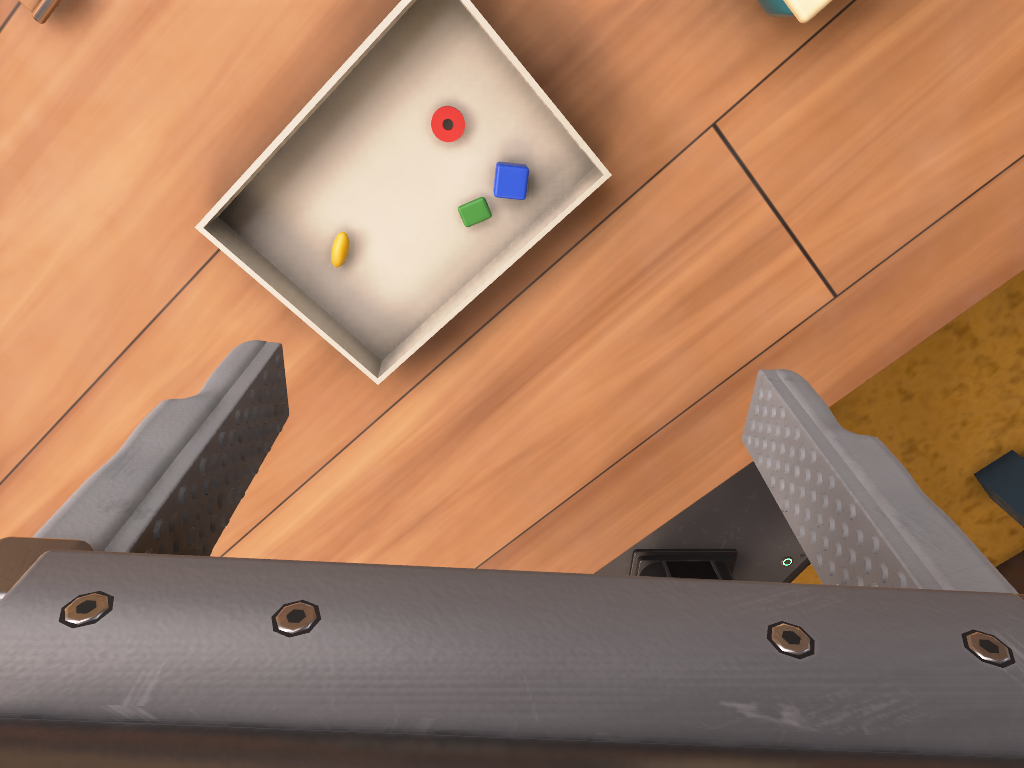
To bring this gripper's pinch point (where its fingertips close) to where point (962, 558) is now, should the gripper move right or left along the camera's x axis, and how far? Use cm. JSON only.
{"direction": "right", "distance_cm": 6.6}

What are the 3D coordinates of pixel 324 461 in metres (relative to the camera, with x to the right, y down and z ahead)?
(-0.128, 0.053, 0.464)

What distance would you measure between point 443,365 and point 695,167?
192mm

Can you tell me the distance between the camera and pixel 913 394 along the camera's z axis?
1.362 metres

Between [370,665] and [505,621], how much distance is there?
0.014m

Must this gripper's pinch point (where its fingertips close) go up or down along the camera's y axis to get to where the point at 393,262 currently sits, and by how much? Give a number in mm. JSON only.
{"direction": "up", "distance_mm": 73}

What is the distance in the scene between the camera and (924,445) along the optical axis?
142.2 cm

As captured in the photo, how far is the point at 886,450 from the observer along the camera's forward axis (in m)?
0.130

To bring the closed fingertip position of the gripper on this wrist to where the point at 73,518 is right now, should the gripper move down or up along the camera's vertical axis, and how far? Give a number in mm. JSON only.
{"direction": "down", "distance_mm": 17}

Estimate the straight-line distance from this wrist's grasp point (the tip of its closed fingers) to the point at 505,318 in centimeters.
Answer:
26.5

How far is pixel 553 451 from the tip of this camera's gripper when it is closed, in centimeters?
31.3

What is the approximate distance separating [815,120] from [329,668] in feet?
1.342

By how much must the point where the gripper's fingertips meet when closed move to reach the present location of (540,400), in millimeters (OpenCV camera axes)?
(17, 9, 289)

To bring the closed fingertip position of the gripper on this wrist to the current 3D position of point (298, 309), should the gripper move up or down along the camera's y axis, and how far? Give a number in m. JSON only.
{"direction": "up", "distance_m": 0.044}

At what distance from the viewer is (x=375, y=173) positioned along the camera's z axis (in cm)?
37.7

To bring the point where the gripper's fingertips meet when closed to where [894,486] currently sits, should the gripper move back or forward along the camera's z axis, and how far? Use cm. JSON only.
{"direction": "back", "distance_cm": 4.5}

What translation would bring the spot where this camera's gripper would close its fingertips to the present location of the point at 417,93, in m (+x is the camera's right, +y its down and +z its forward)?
(-0.052, -0.155, 0.196)

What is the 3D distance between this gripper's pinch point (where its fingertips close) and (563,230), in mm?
257

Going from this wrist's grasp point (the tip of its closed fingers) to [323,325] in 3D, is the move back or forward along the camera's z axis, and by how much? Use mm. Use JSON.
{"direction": "forward", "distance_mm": 233}

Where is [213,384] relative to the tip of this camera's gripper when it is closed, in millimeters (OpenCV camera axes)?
(-62, -2, -27)
